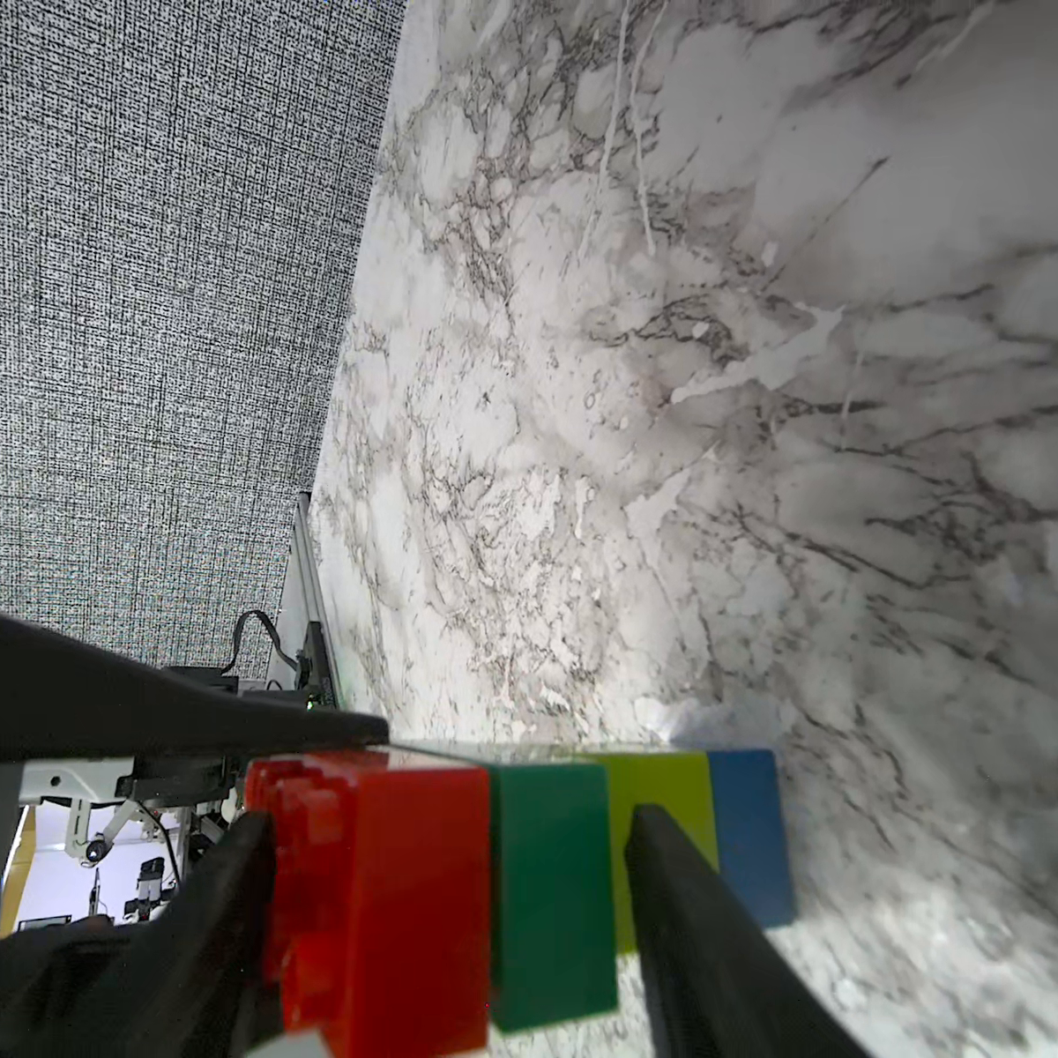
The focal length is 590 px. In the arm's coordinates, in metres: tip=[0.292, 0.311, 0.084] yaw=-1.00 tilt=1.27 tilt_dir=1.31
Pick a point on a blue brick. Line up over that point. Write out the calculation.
Blue brick: pixel (746, 825)
Spot straight below the gripper: (715, 827)
Gap right in the image ≈ 0.000 m
Gap up in the image ≈ 0.000 m
Image right, in the arm's axes = (cos(yaw), sin(yaw)) = (cos(-1.00), sin(-1.00)) = (0.540, -0.841)
Image up, in the arm's axes = (-sin(yaw), cos(yaw)) = (0.841, 0.540)
Move = gap right · image right + gap up · image up = 0.000 · (0.540, -0.841) + 0.000 · (0.841, 0.540) = (0.000, 0.000) m
Target = tip + move = (0.292, 0.311) + (0.000, 0.000) = (0.292, 0.311) m
Length of the move = √(0.000² + 0.000²) = 0.000 m
Lined up to begin with (within 0.02 m)? 0.000 < 0.02, so yes
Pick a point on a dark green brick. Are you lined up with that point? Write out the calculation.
Dark green brick: pixel (547, 880)
Spot straight below the gripper: (715, 827)
Gap right in the image ≈ 0.016 m, after correcting for the viewing angle (in raw pixels, the point is left of the landing spot)
Gap up in the image ≈ -0.002 m
Image right, in the arm's axes = (cos(yaw), sin(yaw)) = (cos(-1.00), sin(-1.00)) = (0.540, -0.841)
Image up, in the arm's axes = (-sin(yaw), cos(yaw)) = (0.841, 0.540)
Move = gap right · image right + gap up · image up = 0.016 · (0.540, -0.841) + (-0.002) · (0.841, 0.540) = (0.007, -0.015) m
Target = tip + move = (0.292, 0.311) + (0.007, -0.015) = (0.299, 0.296) m
Length of the move = √(0.007² + (-0.015)²) = 0.017 m
Lined up (within 0.02 m)? 0.017 < 0.02, so yes
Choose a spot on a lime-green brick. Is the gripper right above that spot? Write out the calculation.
Lime-green brick: pixel (666, 778)
Spot straight below the gripper: (715, 827)
Gap right in the image ≈ 0.001 m
Gap up in the image ≈ 0.009 m
Image right, in the arm's axes = (cos(yaw), sin(yaw)) = (cos(-1.00), sin(-1.00)) = (0.540, -0.841)
Image up, in the arm's axes = (-sin(yaw), cos(yaw)) = (0.841, 0.540)
Move = gap right · image right + gap up · image up = 0.001 · (0.540, -0.841) + 0.009 · (0.841, 0.540) = (0.008, 0.004) m
Target = tip + move = (0.292, 0.311) + (0.008, 0.004) = (0.300, 0.315) m
Length of the move = √(0.008² + 0.004²) = 0.009 m
Lined up (within 0.02 m)? 0.009 < 0.02, so yes
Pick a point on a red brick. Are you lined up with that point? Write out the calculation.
Red brick: pixel (411, 880)
Spot straight below the gripper: (715, 827)
Gap right in the image ≈ 0.014 m, after correcting for the viewing angle (in raw pixels, the point is left of the landing spot)
Gap up in the image ≈ 0.000 m
Image right, in the arm's axes = (cos(yaw), sin(yaw)) = (cos(-1.00), sin(-1.00)) = (0.540, -0.841)
Image up, in the arm's axes = (-sin(yaw), cos(yaw)) = (0.841, 0.540)
Move = gap right · image right + gap up · image up = 0.014 · (0.540, -0.841) + 0.000 · (0.841, 0.540) = (0.008, -0.012) m
Target = tip + move = (0.292, 0.311) + (0.008, -0.012) = (0.300, 0.299) m
Length of the move = √(0.008² + (-0.012)²) = 0.014 m
Lined up (within 0.02 m)? 0.014 < 0.02, so yes
